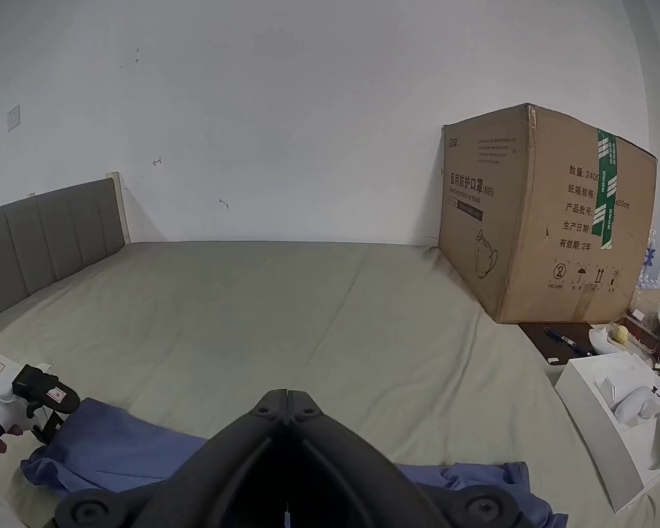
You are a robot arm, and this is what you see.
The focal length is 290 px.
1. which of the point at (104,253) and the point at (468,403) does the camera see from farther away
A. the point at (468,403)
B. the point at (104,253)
B
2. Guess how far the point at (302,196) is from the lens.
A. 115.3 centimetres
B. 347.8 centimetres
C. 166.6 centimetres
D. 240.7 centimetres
A
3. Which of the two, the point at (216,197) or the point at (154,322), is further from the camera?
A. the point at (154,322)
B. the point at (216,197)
B
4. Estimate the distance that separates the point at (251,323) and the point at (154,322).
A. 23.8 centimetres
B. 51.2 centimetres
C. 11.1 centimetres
A
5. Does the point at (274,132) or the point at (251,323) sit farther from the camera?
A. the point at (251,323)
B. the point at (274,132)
B
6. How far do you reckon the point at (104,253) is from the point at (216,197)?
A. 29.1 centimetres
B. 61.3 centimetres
B
